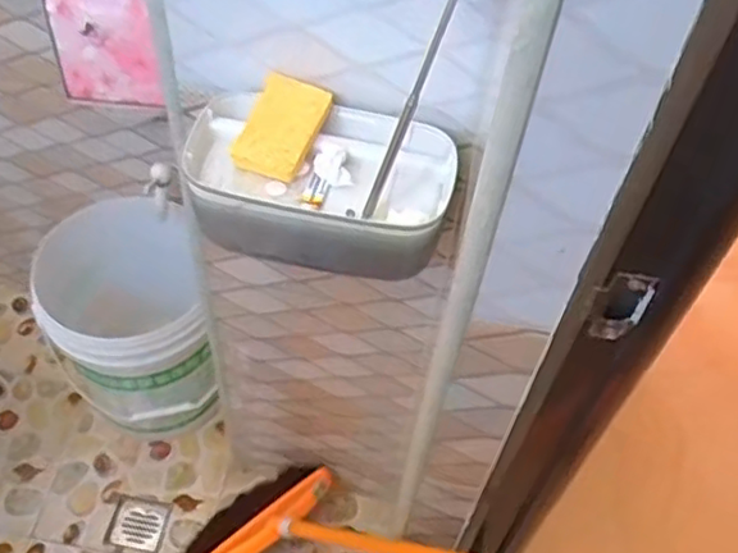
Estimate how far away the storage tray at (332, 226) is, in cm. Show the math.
Endpoints: (180, 158), (445, 211)
True size ≈ 24.5 cm
Size in pixels = sqrt((445 - 180)^2 + (211 - 158)^2) = 270 px
Focal length ≈ 770 px
Depth = focal length * true size / size in pixels = 770 * 24.5 / 270 = 69.9 cm
